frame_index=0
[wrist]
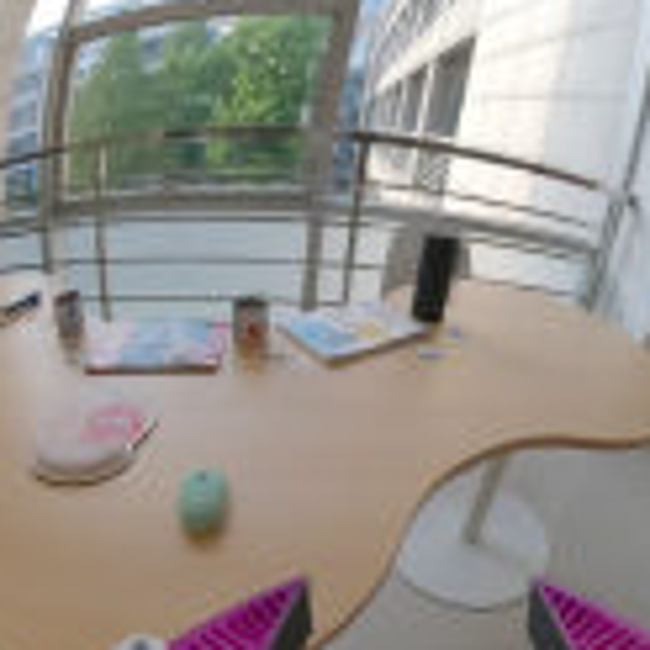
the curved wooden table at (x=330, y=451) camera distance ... 0.64 m
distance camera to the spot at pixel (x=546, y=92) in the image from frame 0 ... 2.61 m
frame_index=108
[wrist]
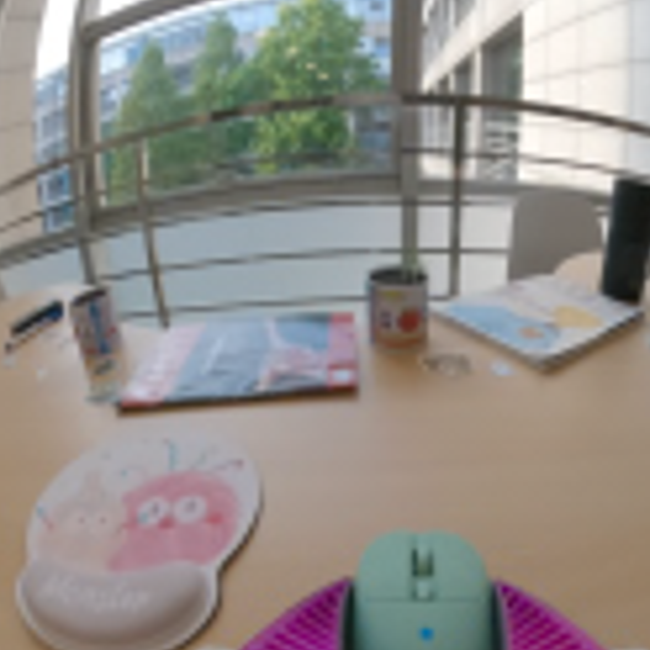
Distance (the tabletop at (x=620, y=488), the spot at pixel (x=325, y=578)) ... 0.25 m
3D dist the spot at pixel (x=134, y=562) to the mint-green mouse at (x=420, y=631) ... 0.26 m
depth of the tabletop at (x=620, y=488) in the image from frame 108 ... 0.30 m
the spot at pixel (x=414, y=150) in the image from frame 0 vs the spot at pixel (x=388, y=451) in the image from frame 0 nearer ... the spot at pixel (x=388, y=451) in the image from frame 0
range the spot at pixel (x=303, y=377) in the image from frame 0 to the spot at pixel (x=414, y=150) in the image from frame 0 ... 1.60 m
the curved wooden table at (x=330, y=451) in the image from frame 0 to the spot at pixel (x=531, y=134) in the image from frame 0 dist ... 2.82 m
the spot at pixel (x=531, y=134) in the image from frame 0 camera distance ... 2.66 m
